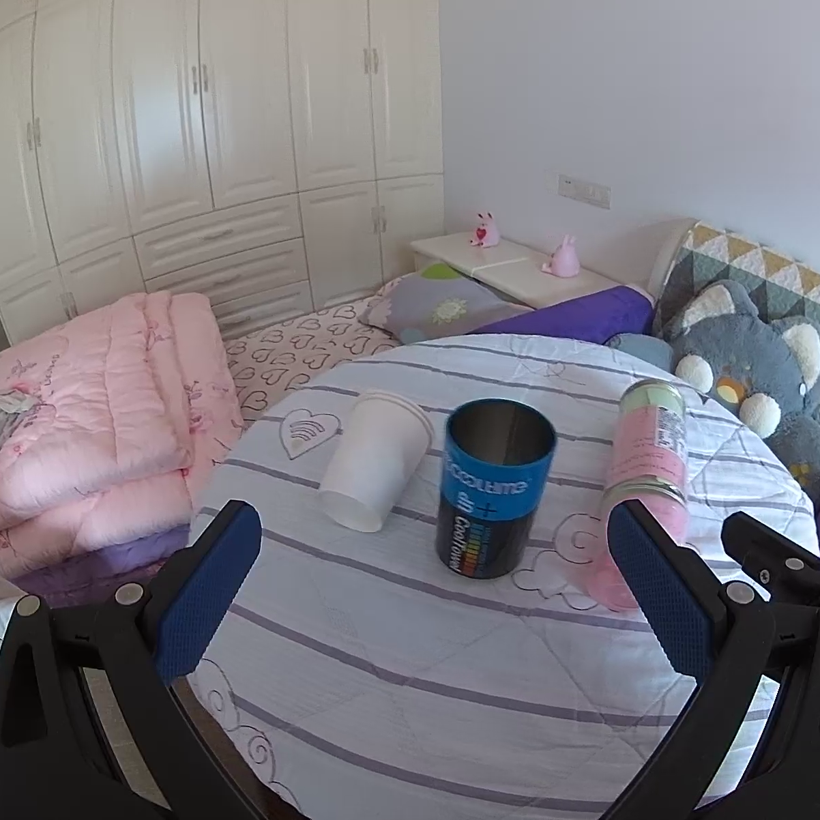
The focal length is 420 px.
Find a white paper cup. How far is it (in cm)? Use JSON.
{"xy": [376, 459], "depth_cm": 29.2}
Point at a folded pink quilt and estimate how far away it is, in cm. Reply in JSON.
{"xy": [93, 411], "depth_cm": 67.6}
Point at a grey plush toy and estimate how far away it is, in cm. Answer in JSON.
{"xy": [755, 370], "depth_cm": 67.5}
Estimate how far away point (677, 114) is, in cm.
91.1
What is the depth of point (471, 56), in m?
1.51
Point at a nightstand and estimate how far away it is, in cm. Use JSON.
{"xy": [509, 268], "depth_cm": 148.1}
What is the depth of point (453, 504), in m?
0.24
